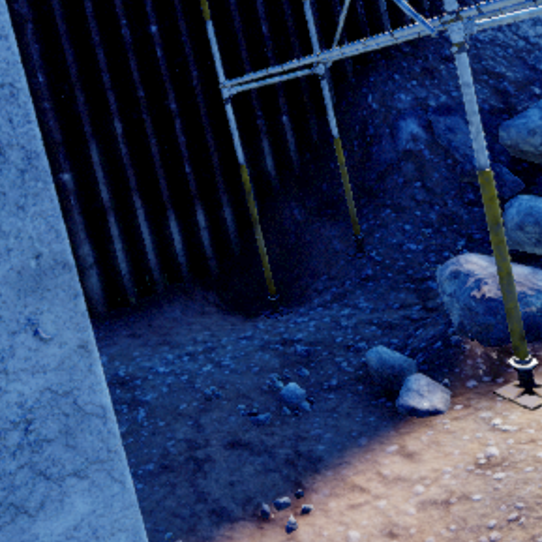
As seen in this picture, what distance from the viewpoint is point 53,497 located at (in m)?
0.92

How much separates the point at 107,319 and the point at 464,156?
6145mm

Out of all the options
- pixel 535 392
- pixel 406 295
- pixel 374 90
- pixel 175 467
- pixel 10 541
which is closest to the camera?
pixel 10 541

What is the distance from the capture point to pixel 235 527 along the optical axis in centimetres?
470

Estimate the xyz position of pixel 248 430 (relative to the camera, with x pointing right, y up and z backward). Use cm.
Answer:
(-26, -139, -585)

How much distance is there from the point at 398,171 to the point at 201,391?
204 inches

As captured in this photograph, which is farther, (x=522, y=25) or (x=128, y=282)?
(x=522, y=25)

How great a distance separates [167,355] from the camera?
308 inches

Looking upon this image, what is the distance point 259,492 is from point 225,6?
783 centimetres

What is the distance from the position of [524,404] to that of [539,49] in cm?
841

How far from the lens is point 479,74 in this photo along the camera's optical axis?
1083 cm

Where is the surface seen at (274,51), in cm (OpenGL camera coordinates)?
(6, 393, -1035)

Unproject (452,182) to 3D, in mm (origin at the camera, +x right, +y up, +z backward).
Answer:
(2641, 1415, -9564)

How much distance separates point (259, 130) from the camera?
10.4 m

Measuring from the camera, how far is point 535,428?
463 cm

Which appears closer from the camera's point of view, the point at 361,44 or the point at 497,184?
the point at 361,44

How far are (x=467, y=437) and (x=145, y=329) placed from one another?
17.5 feet

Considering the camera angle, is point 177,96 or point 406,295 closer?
point 406,295

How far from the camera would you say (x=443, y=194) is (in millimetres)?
9443

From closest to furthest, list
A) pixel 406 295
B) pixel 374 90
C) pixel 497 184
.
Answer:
1. pixel 406 295
2. pixel 497 184
3. pixel 374 90

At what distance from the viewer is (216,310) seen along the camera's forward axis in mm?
9637

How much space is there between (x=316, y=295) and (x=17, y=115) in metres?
8.13

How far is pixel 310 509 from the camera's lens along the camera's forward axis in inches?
186
